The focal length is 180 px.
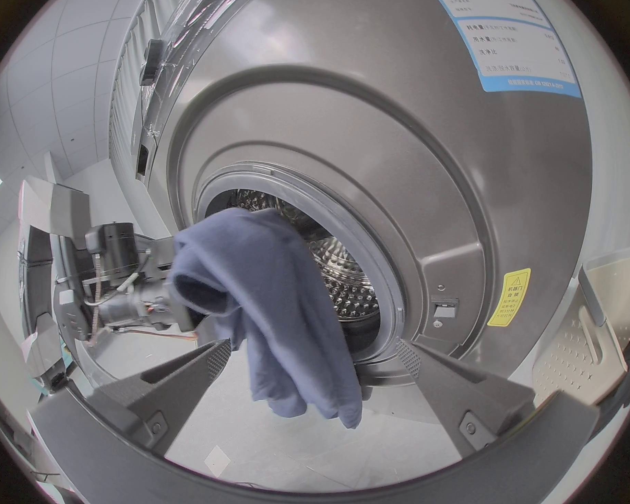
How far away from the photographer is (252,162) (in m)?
0.135

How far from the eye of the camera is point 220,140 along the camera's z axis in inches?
5.36

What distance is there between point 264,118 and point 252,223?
78 mm

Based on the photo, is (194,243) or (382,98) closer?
(382,98)

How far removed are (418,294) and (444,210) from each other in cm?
7.2

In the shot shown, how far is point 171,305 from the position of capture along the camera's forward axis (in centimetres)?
12.8

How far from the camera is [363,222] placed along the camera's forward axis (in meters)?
0.119

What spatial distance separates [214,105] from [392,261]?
0.633 feet

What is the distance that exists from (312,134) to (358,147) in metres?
0.031

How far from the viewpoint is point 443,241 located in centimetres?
9.6

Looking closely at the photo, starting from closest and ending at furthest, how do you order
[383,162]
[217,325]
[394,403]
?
[383,162] < [217,325] < [394,403]

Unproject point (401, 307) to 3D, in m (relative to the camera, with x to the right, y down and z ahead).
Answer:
(0.073, 0.046, 0.137)

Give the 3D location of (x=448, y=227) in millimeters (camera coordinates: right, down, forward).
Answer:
(78, -14, 90)

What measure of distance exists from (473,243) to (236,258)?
149mm

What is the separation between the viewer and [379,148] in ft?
0.281

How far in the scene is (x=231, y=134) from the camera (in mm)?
127

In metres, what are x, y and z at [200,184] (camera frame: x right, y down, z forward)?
(-0.144, -0.085, 0.192)

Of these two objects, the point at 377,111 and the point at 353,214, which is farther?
the point at 353,214

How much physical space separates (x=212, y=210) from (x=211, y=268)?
0.154 meters

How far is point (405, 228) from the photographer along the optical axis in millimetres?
107

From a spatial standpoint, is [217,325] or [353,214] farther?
[217,325]

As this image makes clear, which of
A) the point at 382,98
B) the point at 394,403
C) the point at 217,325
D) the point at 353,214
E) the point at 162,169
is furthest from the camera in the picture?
the point at 394,403

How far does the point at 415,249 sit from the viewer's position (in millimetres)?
111
